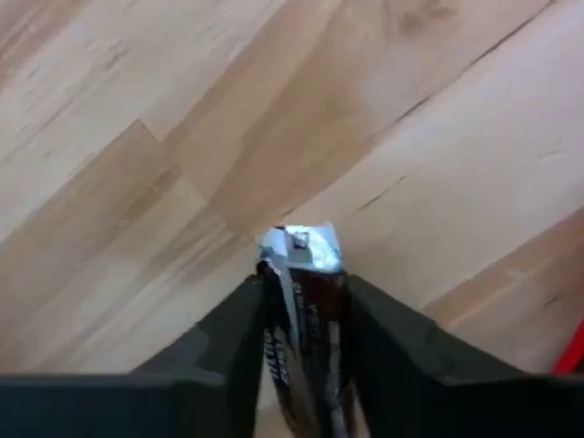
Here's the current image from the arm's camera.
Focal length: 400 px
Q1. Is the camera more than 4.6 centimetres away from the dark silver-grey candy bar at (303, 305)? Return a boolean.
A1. True

